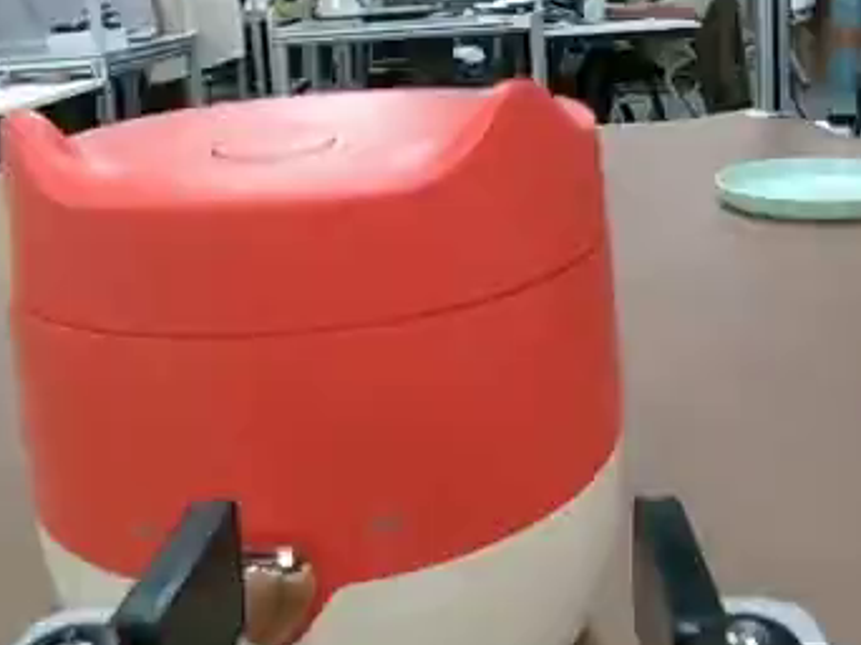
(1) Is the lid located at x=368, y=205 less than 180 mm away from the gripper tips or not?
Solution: yes
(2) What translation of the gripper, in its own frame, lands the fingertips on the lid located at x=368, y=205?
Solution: 19 mm to the left, 43 mm up, 59 mm forward
